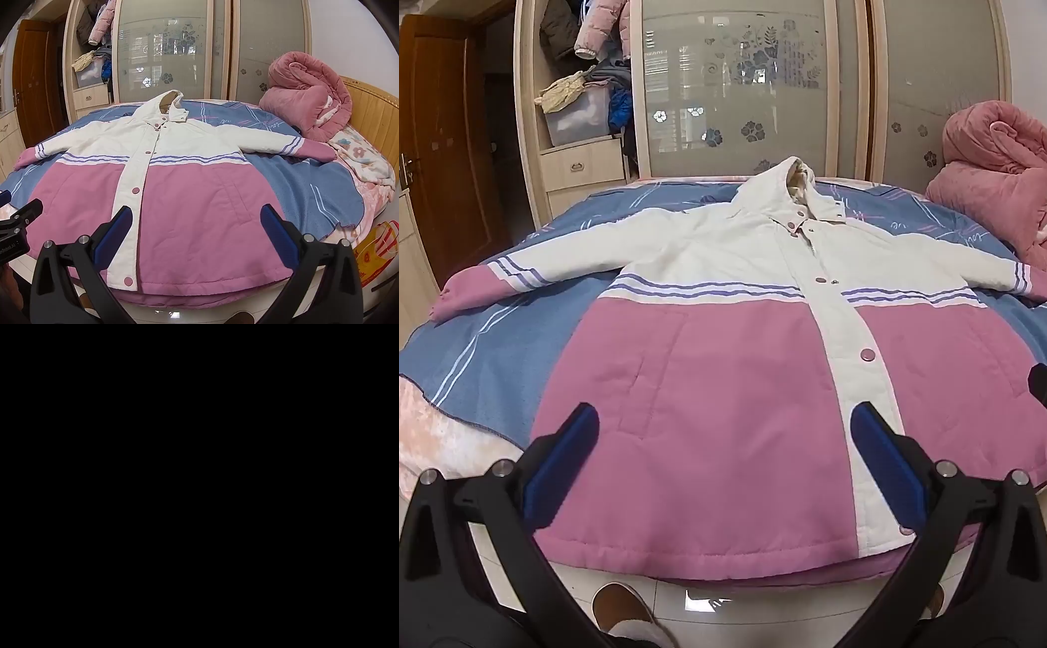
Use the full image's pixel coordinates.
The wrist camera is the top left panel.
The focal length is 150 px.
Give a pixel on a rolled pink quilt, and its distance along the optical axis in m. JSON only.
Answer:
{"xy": [307, 104], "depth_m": 0.609}

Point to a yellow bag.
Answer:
(374, 252)

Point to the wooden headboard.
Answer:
(374, 114)

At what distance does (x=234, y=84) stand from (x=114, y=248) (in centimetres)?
133.7

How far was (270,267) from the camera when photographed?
0.528 ft

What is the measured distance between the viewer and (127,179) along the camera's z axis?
288 millimetres

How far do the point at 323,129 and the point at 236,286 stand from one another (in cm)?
85.9

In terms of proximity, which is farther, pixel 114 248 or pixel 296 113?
pixel 296 113

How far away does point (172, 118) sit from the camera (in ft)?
1.941

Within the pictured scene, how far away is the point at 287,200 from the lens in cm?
27.4

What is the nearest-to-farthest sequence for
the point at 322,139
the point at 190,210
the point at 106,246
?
1. the point at 106,246
2. the point at 190,210
3. the point at 322,139

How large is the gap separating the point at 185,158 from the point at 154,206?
153 millimetres

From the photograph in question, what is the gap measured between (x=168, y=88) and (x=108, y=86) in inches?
21.94

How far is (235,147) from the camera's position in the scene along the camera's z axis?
1.333 ft

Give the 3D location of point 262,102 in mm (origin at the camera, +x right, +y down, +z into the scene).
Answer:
(481, -452, 1014)

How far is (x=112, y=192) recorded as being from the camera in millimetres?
258

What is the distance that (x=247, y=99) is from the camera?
1225 millimetres

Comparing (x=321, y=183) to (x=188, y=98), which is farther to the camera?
(x=188, y=98)

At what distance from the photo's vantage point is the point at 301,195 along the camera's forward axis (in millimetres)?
265

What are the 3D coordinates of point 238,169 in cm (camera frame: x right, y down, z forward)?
(8.8, 1.5, 33.0)
